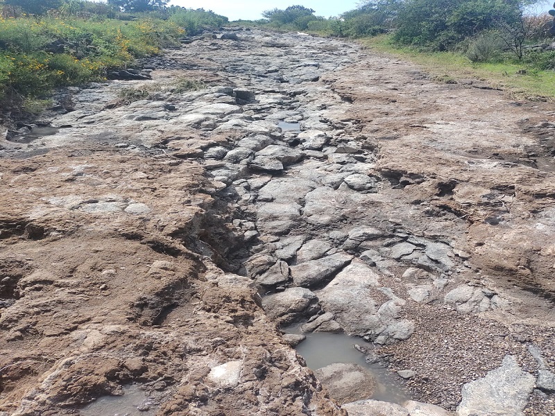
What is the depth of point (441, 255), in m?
3.965
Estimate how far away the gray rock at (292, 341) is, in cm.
327.5
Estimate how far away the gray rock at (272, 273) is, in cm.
385.2
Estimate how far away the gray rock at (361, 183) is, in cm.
530.9
